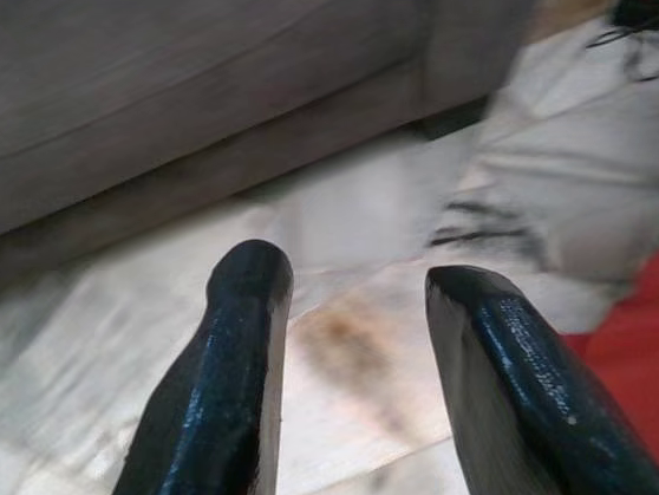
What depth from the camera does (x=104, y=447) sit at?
70.2 cm

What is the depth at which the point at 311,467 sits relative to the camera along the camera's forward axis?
62.9 centimetres

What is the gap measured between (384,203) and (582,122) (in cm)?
38.0

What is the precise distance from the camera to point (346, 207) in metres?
0.83

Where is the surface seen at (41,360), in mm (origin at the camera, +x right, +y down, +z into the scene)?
(-491, 194, 806)

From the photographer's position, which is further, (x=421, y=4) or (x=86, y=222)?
(x=86, y=222)

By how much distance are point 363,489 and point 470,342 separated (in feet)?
1.99

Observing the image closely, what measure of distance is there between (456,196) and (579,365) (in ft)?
2.52

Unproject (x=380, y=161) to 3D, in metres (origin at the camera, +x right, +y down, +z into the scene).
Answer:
(0.092, -0.156, 0.872)

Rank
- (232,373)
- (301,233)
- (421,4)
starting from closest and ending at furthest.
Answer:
1. (232,373)
2. (421,4)
3. (301,233)

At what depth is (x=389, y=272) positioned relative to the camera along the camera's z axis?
0.76 metres

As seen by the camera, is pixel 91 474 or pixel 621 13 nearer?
pixel 91 474

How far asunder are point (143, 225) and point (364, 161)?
40.1 centimetres

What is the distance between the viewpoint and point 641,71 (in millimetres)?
869

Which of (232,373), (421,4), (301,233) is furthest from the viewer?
(301,233)

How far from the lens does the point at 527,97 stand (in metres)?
0.89

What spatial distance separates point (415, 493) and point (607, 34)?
2.946ft

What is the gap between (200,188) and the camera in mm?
774

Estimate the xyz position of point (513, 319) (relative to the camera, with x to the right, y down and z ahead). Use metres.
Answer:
(0.027, 0.011, 0.070)

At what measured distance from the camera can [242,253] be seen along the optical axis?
0.10 m

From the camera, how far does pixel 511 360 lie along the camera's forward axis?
6.4 centimetres

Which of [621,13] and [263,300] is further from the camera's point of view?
[621,13]

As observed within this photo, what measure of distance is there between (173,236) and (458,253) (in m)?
0.51
